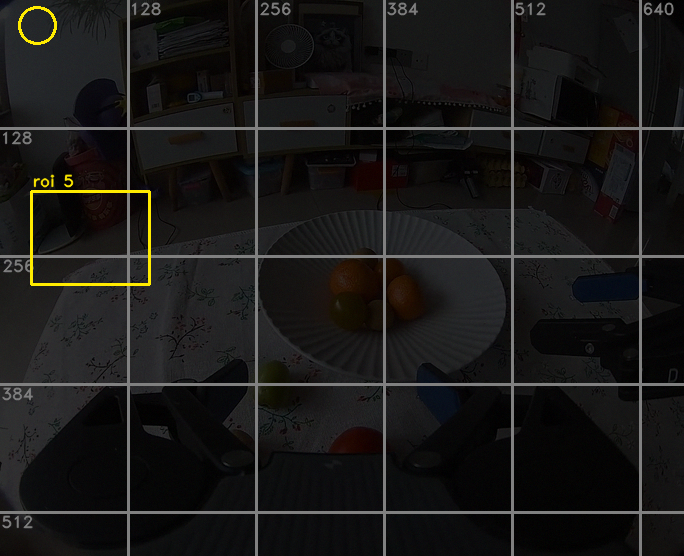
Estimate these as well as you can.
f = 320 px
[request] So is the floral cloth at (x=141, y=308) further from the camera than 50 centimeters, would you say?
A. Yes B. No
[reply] B.
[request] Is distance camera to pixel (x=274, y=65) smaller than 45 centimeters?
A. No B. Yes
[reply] A.
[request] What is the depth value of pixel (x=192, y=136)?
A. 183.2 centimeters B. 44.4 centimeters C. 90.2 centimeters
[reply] C.
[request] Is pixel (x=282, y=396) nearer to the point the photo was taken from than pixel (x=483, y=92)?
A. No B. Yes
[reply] B.
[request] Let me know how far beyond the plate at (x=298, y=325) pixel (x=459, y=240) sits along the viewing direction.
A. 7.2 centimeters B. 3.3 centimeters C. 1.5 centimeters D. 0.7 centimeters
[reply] A.
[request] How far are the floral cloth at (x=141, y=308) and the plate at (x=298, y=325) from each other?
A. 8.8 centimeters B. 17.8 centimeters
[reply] B.
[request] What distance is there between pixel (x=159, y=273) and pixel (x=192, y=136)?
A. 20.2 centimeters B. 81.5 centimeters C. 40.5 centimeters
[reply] B.
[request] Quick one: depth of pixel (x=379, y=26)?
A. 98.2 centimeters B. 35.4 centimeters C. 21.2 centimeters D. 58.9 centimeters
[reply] A.
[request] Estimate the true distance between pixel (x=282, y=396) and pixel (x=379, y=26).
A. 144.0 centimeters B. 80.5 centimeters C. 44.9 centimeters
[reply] A.
